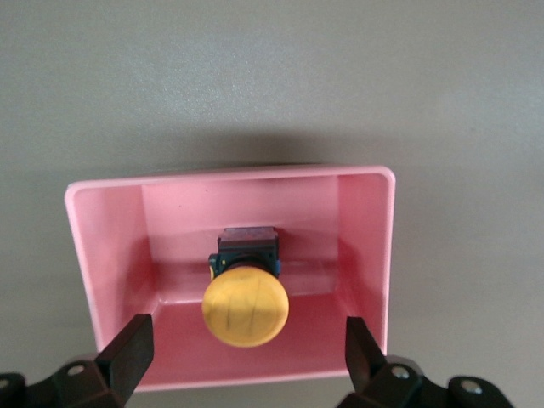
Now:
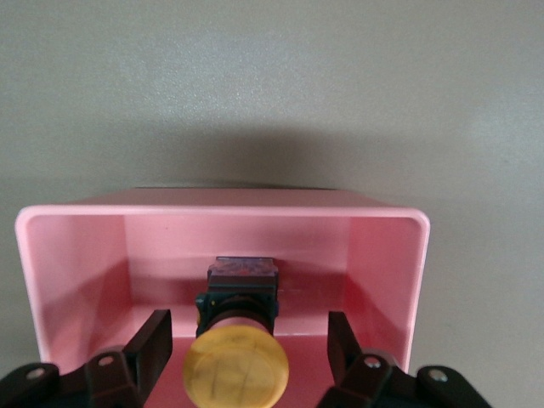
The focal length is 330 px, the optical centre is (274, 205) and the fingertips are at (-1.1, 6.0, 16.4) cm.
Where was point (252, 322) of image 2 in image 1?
[256, 268]
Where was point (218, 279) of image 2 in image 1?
[227, 243]
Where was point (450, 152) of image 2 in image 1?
[422, 124]
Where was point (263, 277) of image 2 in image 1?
[264, 240]
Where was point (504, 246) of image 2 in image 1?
[477, 205]
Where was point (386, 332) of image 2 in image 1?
[370, 279]
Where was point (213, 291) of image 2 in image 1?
[223, 252]
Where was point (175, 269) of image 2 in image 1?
[189, 244]
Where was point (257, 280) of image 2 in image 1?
[260, 242]
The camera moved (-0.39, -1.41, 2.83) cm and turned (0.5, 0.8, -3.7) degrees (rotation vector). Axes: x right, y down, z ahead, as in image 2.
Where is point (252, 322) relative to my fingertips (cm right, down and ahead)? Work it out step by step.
In image 1: (256, 268)
Lens distortion: small
With the camera's turn undone = (256, 268) rotated by (-0.5, -0.8, 3.7) degrees = (247, 270)
Disparity in y = 270 - 322 = -52 px
Pixels from centre = 270 - 205 = 65 px
Depth = (focal length · move down - pixels from centre · move ahead) / disparity = (330 · (-1.41) - 65 · 2.83) / (-52) = (-465.3 - 183.95) / (-52) = -649.25 / (-52) = 12.5 cm
Right of the camera = (x - centre x) · depth / focal length = (252 - 274) · 12.5 / 330 = -0.8 cm
Down from the camera = (y - centre y) · depth / focal length = (322 - 205) · 12.5 / 330 = 4.4 cm
From the fingertips = (right, down, depth) - fingertips = (-0.8, 4.4, 12.5) - (-1.1, 6.0, 16.4) = (0.3, -1.6, -3.9) cm
If I closed now, would that point be between the fingertips? no
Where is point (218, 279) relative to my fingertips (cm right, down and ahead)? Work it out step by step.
In image 1: (227, 243)
Lens distortion: small
With the camera's turn undone = (227, 243) rotated by (-0.5, -0.8, 3.7) degrees = (220, 243)
Disparity in y = 243 - 279 = -36 px
Pixels from centre = 243 - 205 = 38 px
Depth = (focal length · move down - pixels from centre · move ahead) / disparity = (330 · (-1.41) - 38 · 2.83) / (-36) = (-465.3 - 107.54) / (-36) = -572.84 / (-36) = 15.9 cm
Right of the camera = (x - centre x) · depth / focal length = (218 - 274) · 15.9 / 330 = -2.7 cm
Down from the camera = (y - centre y) · depth / focal length = (279 - 205) · 15.9 / 330 = 3.6 cm
From the fingertips = (right, down, depth) - fingertips = (-2.7, 3.6, 15.9) - (-1.1, 6.0, 16.4) = (-1.6, -2.4, -0.5) cm
If I closed now, would that point be between the fingertips? no
